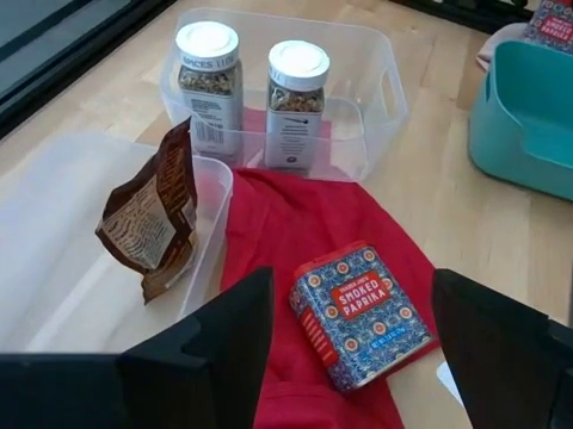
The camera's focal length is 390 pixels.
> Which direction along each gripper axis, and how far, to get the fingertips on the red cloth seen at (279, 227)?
Left 1.3 inches, down 2.0 inches, forward 7.0 inches.
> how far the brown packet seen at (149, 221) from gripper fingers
6.3 inches.
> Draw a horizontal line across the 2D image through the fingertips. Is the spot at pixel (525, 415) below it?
Yes.
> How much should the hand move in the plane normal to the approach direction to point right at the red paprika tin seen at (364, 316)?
Right 1.0 inches, down 3.4 inches.
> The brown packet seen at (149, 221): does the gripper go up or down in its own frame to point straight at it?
Down.
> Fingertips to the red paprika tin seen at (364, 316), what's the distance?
5.6 inches.
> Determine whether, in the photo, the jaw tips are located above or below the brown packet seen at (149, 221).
Below.
